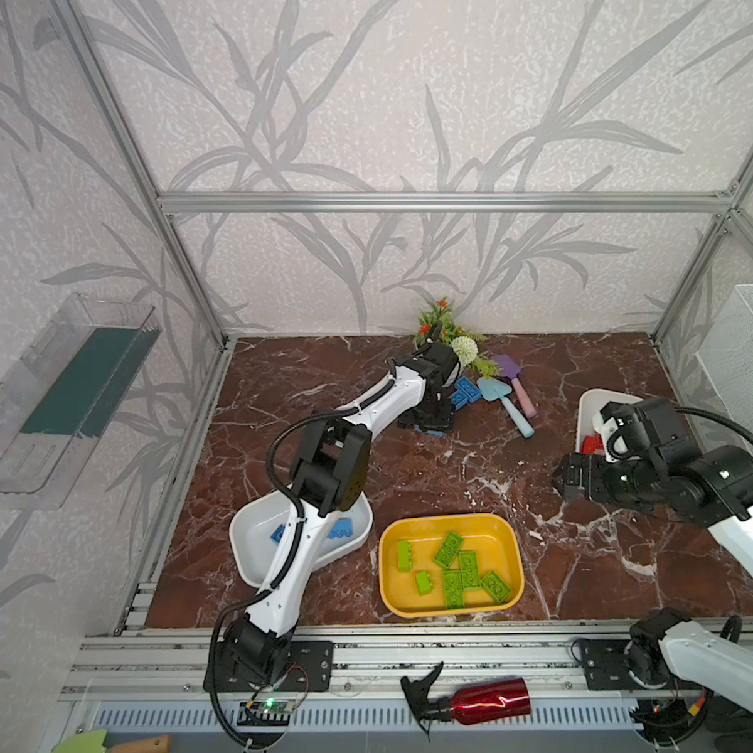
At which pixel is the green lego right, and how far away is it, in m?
(447, 550), 0.852 m
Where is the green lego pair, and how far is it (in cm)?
(467, 577), 81.9 cm
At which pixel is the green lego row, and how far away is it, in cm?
(424, 582), 81.0 cm
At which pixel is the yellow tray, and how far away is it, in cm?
(431, 565), 84.6 cm
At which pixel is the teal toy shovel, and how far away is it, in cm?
(491, 389), 109.0 cm
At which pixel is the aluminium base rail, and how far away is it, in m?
(371, 663), 0.765 m
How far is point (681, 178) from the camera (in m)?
0.945
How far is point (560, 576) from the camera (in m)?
0.845
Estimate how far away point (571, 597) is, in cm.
82.3
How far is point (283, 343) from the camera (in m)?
1.221
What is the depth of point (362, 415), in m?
0.655
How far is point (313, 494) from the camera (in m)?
0.640
